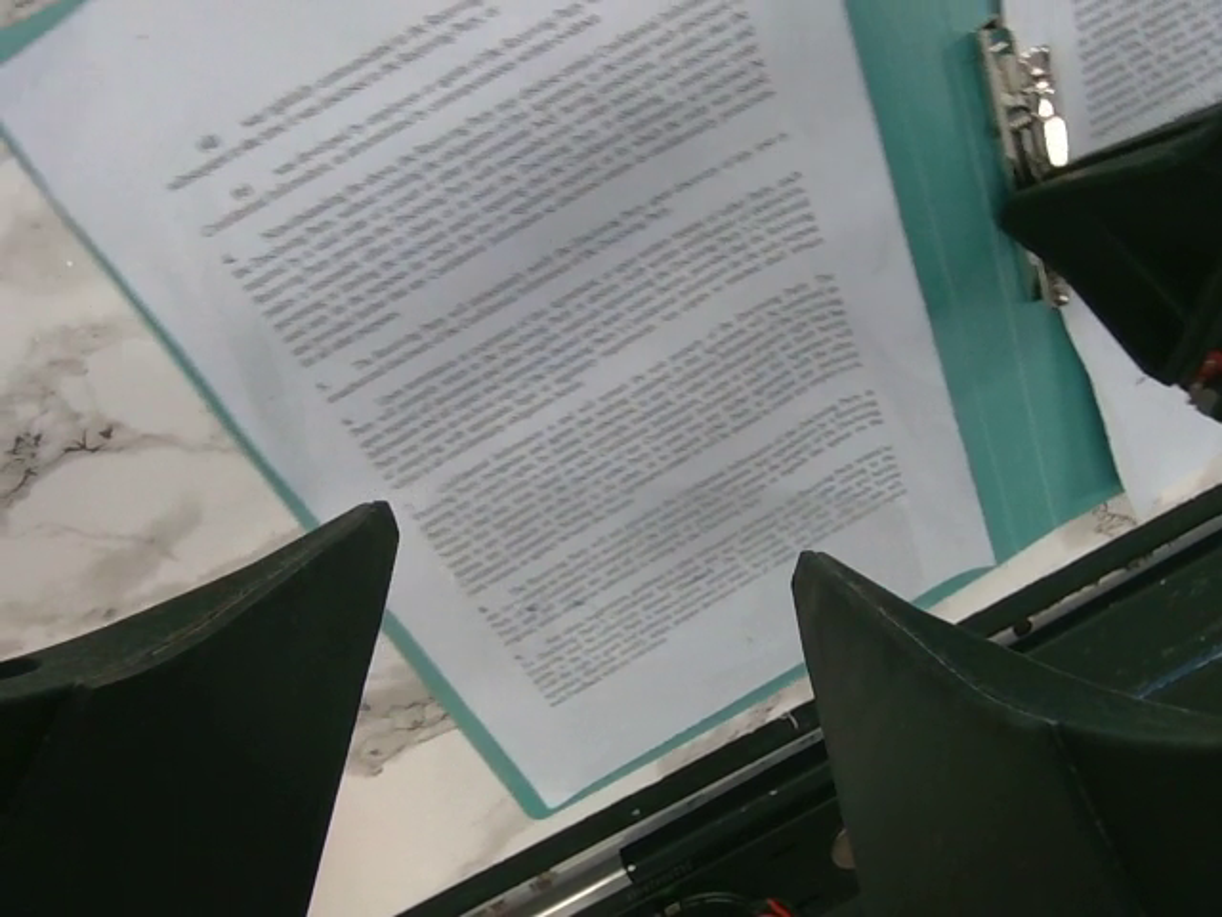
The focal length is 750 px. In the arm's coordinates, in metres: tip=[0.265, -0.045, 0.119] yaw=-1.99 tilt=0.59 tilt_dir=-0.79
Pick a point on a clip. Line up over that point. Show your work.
Clip: pixel (1033, 132)
Going straight down, the gripper lands at: (521, 423)
Gap right in the picture: about 0.175 m
Gap up in the picture: about 0.090 m
Picture right, in the arm's axes = (cos(yaw), sin(yaw)) = (cos(-1.99), sin(-1.99)) = (-0.407, -0.913)
Picture up, in the arm's axes = (-sin(yaw), cos(yaw)) = (0.913, -0.407)
Move = gap right * picture right + gap up * picture up = 0.175 * (-0.407, -0.913) + 0.090 * (0.913, -0.407) = (0.011, -0.196) m
Goal = tip + move = (0.265, -0.045) + (0.011, -0.196) = (0.276, -0.241) m
Length of the move = sqrt(0.011^2 + (-0.196)^2) = 0.196 m
Lined up to begin with (within 0.02 m)? 0.196 >= 0.02, so no
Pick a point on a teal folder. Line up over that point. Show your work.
Teal folder: pixel (1020, 386)
Going straight down, the gripper lands at: (521, 423)
Gap right in the picture: about 0.195 m
Gap up in the picture: about 0.000 m
Picture right, in the arm's axes = (cos(yaw), sin(yaw)) = (cos(-1.99), sin(-1.99)) = (-0.407, -0.913)
Picture up, in the arm's axes = (-sin(yaw), cos(yaw)) = (0.913, -0.407)
Move = gap right * picture right + gap up * picture up = 0.195 * (-0.407, -0.913) + 0.000 * (0.913, -0.407) = (-0.079, -0.178) m
Goal = tip + move = (0.265, -0.045) + (-0.079, -0.178) = (0.186, -0.223) m
Length of the move = sqrt((-0.079)^2 + (-0.178)^2) = 0.195 m
Lined up to begin with (within 0.02 m)? 0.195 >= 0.02, so no
